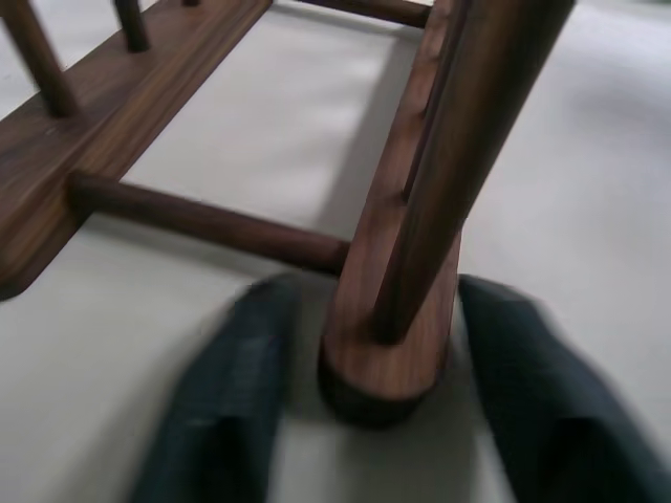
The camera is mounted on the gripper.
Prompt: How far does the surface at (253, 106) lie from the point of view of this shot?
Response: 15.2 cm

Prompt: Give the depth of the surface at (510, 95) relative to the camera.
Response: 4.8 cm

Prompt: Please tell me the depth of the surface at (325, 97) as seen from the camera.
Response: 15.9 cm

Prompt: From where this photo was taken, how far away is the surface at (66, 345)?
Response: 9.0 cm

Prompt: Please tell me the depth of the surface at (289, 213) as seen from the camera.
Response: 11.7 cm

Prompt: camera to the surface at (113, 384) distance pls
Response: 8.6 cm

